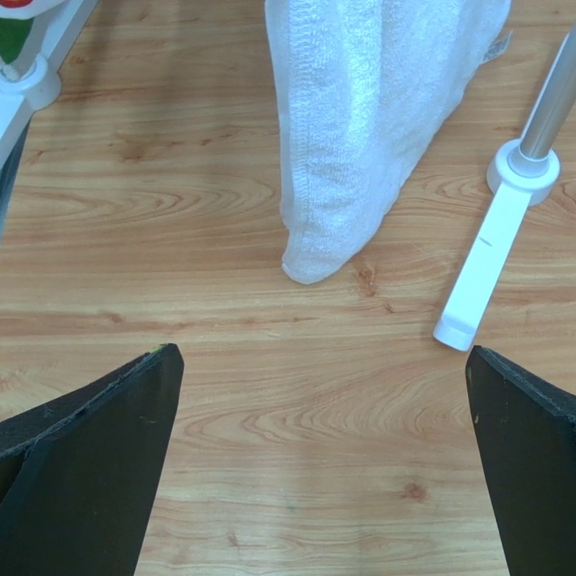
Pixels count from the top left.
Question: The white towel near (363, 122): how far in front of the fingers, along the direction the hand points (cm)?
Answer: 16.2cm ahead.

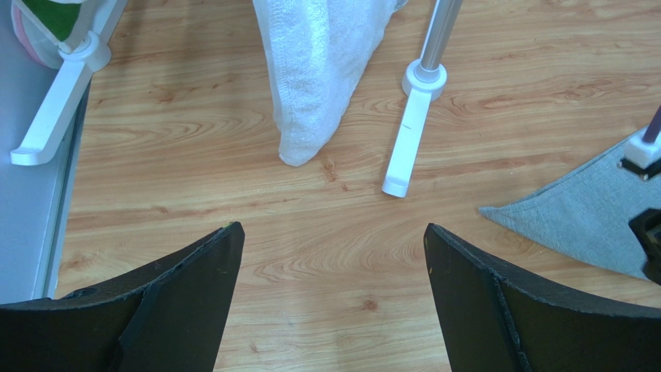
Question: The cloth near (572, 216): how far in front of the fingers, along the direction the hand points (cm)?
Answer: 16.0cm ahead.

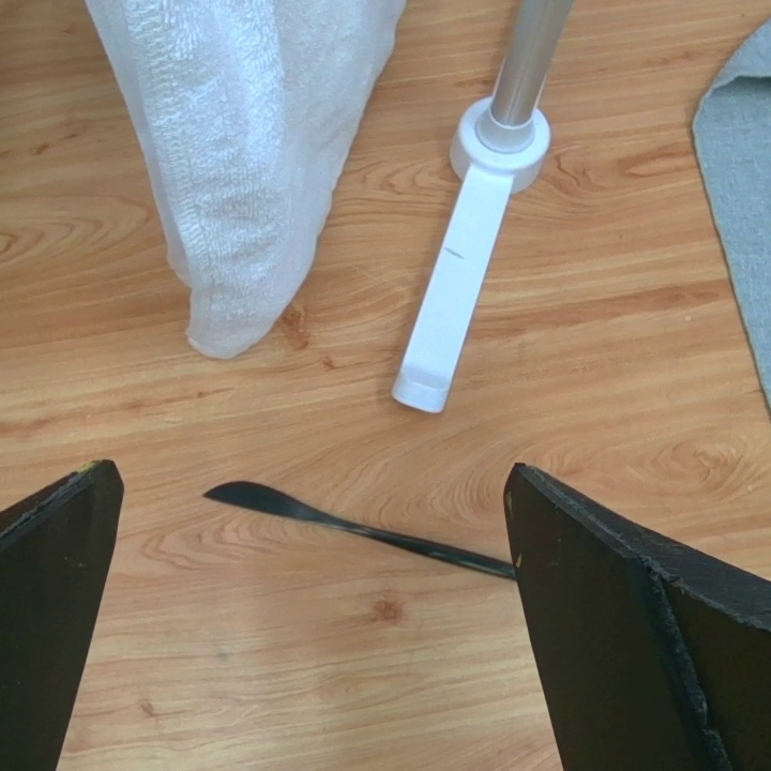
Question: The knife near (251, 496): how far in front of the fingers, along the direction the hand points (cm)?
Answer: 12.1cm ahead.

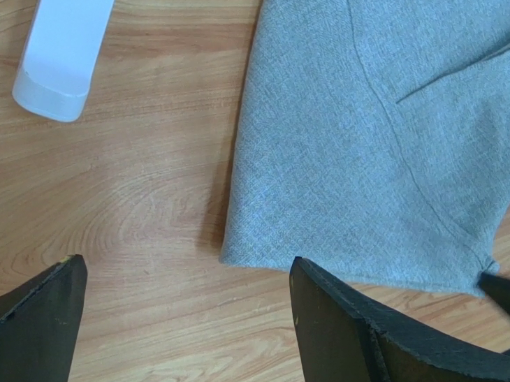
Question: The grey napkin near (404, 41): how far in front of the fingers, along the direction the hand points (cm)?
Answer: 19.5cm ahead.

